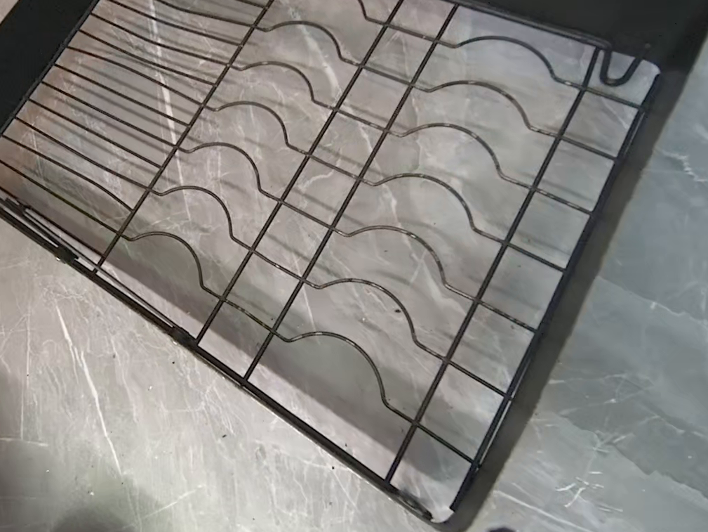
- more distant of the point at (636, 478) / the point at (234, 110): point at (234, 110)
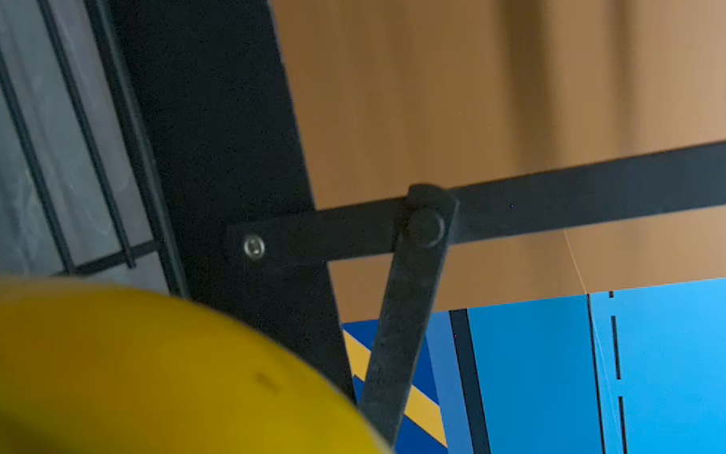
- more distant of the point at (551, 353) / the point at (207, 66): point at (551, 353)
